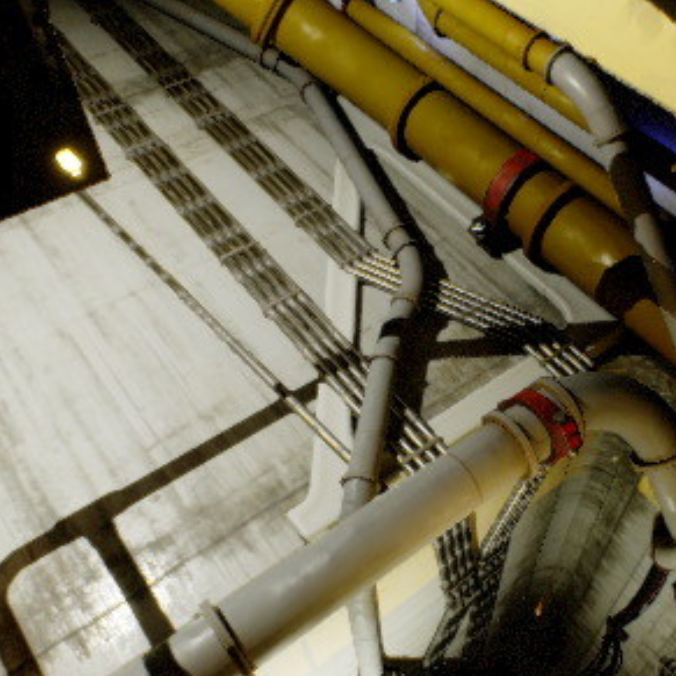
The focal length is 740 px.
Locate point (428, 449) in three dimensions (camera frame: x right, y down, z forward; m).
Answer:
(0.79, 0.94, 6.12)

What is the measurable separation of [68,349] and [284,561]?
3267mm

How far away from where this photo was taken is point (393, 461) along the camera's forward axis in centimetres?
614

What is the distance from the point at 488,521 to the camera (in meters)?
7.82

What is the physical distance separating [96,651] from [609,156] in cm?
522

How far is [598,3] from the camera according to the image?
5.51 metres

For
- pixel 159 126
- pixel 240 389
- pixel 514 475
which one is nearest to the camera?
pixel 514 475

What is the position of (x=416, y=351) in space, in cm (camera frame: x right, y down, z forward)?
(78, 15, 700)

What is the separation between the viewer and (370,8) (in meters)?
8.52

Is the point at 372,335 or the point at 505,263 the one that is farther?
the point at 505,263

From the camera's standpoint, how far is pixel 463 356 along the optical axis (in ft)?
22.7

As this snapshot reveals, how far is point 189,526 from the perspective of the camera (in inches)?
238

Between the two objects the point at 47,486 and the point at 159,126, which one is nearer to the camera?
the point at 47,486

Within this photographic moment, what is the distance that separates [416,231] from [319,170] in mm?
1504

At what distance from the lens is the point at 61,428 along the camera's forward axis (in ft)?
22.2

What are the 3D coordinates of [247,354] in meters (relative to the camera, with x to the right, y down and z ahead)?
(-0.76, 0.17, 6.96)

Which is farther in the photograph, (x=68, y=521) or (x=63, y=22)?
(x=63, y=22)

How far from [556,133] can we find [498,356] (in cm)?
230

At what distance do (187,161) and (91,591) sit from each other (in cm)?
512

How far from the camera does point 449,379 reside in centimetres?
675

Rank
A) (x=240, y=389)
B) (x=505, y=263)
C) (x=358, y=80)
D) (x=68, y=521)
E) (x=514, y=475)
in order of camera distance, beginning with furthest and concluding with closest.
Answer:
(x=358, y=80) → (x=505, y=263) → (x=240, y=389) → (x=68, y=521) → (x=514, y=475)

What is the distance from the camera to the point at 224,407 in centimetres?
677

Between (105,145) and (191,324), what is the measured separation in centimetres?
313
